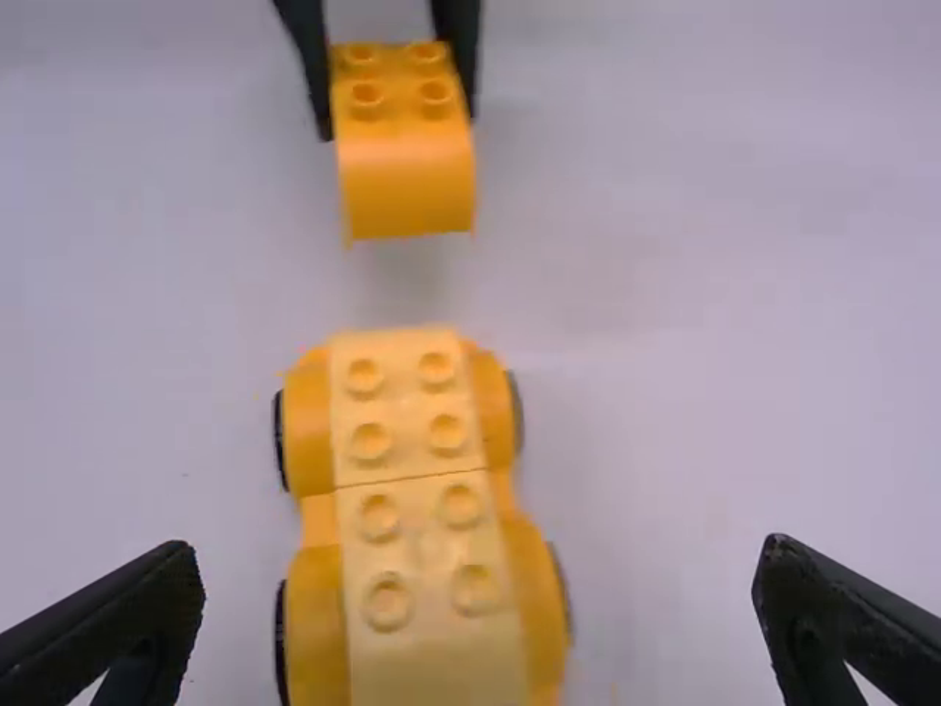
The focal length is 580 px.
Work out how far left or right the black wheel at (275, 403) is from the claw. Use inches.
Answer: left: 2.0
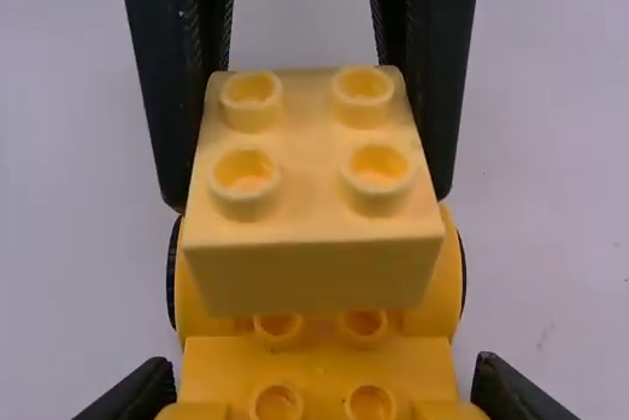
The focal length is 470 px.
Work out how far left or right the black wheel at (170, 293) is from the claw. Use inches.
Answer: left: 1.2
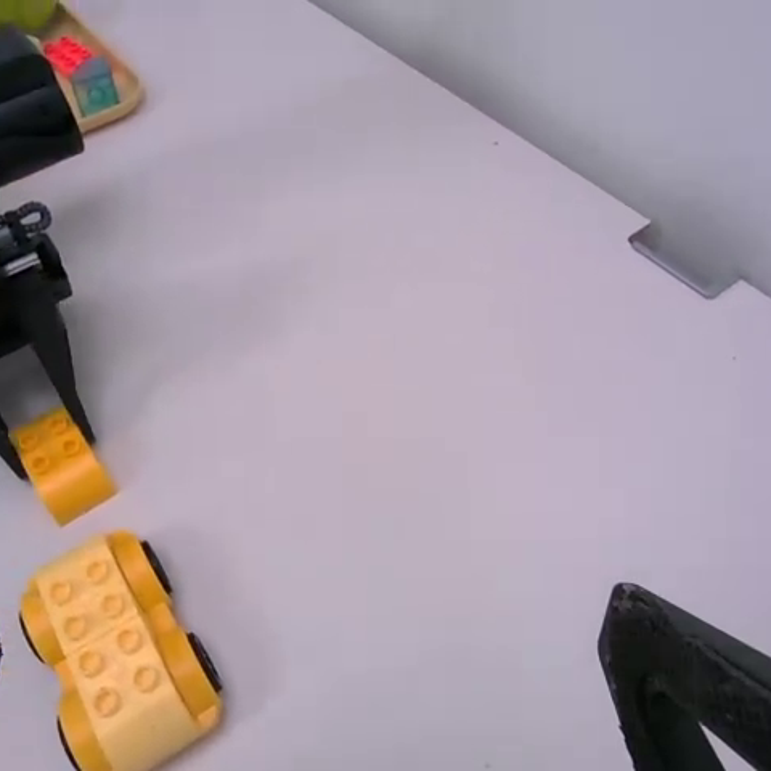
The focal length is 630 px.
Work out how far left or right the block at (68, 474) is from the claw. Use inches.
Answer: left: 4.4
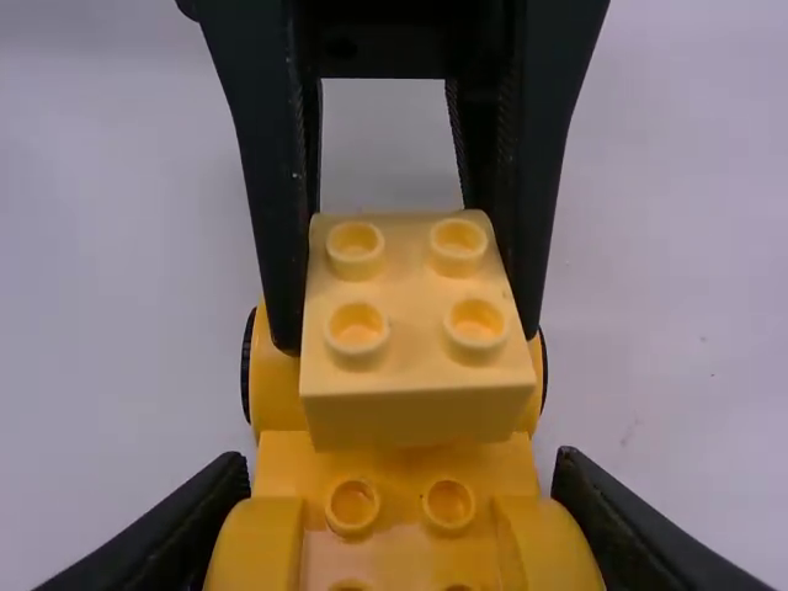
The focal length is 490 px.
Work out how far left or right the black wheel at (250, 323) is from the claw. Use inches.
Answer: left: 1.2
